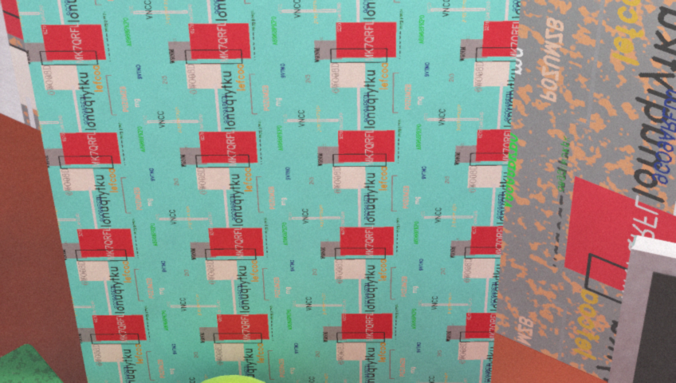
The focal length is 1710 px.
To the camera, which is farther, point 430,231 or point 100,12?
point 430,231

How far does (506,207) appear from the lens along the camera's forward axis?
101.2 cm

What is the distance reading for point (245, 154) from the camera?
2.244 feet

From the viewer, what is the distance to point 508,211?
101.3cm

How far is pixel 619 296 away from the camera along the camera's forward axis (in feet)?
3.306

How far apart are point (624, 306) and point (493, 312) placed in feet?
0.435

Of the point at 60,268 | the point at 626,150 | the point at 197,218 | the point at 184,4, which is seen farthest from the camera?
the point at 626,150

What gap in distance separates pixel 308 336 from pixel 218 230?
0.077m

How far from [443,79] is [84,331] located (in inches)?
8.42

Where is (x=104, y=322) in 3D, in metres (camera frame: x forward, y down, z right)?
(0.757, 0.058, -0.103)

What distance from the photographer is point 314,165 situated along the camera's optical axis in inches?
27.09

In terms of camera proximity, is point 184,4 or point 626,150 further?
point 626,150

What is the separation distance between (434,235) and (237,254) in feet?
0.276

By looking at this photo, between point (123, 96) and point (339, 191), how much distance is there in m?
0.098

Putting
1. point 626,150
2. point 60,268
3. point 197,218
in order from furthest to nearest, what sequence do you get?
point 626,150 > point 60,268 > point 197,218

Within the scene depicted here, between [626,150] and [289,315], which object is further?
[626,150]

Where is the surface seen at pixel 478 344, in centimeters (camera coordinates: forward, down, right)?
(76.7, 6.8, 6.3)

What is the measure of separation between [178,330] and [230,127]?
0.415ft

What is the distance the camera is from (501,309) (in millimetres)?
1075

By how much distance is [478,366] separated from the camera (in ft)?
2.552

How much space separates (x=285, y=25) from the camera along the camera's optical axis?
2.089 feet

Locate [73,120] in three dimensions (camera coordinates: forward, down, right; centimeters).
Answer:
(67.1, -2.8, -10.4)

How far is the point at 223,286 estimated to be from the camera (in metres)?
0.740
